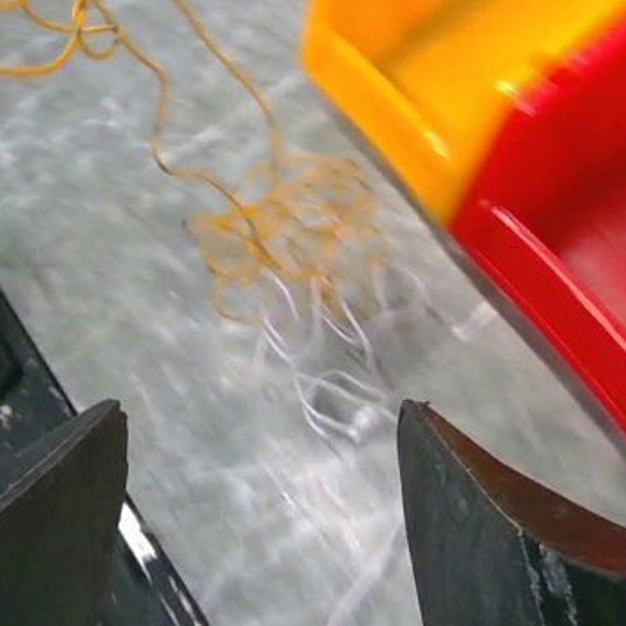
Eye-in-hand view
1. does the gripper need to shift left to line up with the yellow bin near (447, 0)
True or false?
False
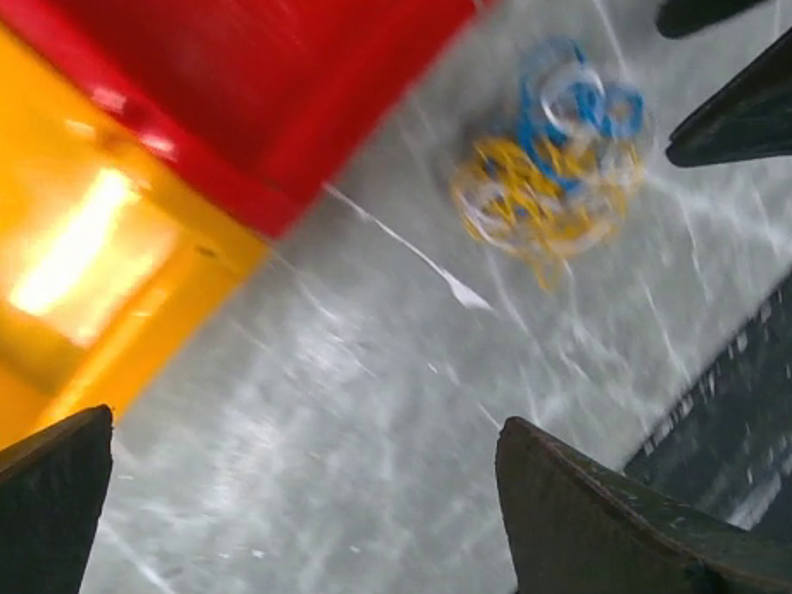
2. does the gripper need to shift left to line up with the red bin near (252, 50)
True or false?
True
